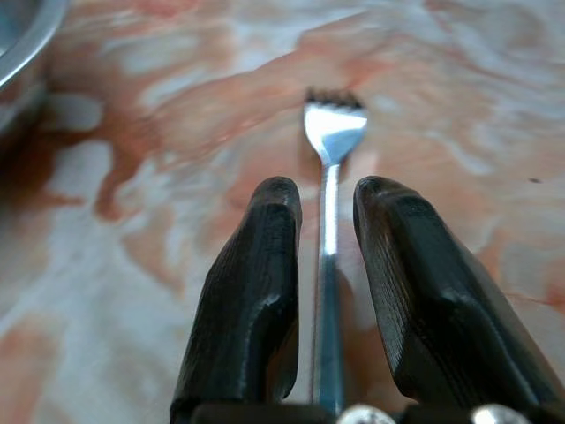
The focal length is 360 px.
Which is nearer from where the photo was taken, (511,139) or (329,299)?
(329,299)

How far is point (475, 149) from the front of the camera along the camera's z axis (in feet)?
0.559

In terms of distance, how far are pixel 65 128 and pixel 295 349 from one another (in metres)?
0.143

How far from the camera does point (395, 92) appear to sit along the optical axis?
183mm

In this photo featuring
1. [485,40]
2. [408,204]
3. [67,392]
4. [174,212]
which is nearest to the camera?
[408,204]

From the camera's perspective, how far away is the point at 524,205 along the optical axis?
15.5 cm

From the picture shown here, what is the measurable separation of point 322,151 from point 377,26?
0.118m

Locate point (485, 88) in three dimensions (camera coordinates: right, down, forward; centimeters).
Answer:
(11.1, -6.5, 19.5)

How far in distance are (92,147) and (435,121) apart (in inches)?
6.27

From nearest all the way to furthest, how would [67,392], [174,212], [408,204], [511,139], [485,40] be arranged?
1. [408,204]
2. [67,392]
3. [174,212]
4. [511,139]
5. [485,40]

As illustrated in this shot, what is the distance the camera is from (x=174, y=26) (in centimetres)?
20.2

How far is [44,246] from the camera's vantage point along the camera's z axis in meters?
0.122

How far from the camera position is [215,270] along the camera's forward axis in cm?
7.3

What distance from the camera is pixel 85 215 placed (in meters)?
0.131

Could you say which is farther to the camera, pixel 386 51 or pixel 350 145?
pixel 386 51

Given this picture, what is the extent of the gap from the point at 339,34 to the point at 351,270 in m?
0.152

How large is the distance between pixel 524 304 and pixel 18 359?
0.532 ft

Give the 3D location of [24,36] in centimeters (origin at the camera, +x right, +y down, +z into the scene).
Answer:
(-7.9, -5.2, 10.7)

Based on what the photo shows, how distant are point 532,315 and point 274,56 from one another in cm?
16.6

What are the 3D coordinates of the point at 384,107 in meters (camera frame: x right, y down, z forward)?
(0.050, -0.050, 0.175)

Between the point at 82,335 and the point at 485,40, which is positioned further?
the point at 485,40

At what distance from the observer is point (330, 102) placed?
16.2cm

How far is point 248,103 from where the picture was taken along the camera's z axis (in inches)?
6.87
